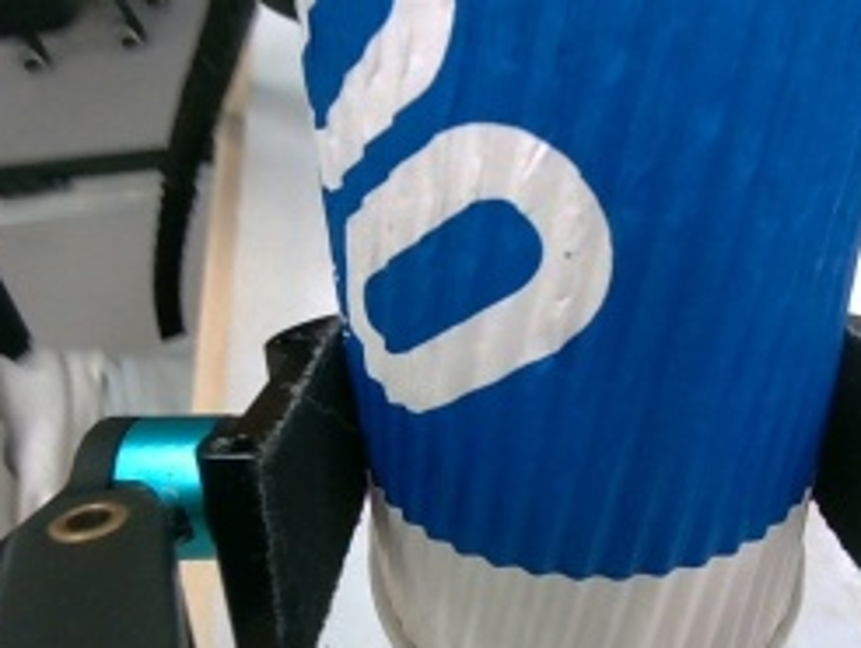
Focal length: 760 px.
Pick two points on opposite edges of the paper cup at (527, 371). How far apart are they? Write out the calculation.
Actual size ≈ 5.4 cm
Endpoints: (351, 371), (834, 371)
Size in pixels = 834 - 351 = 483 px
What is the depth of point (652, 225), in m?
0.067
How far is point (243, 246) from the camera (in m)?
0.287
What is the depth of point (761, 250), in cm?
7.0
